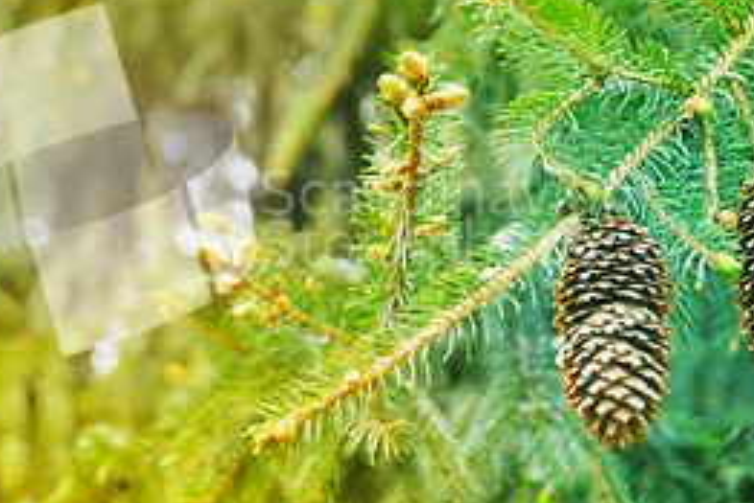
For the hanging pine cone near <614, 329>, the width is 5 centimeters.
The distance between the lens and the spruce branch near <410, 343> is 34 centimeters.
Taking its longest dimension, the spruce branch near <410, 343> measures about 15 centimeters.
The longest measurement of the hanging pine cone near <614, 329> is around 10 centimeters.
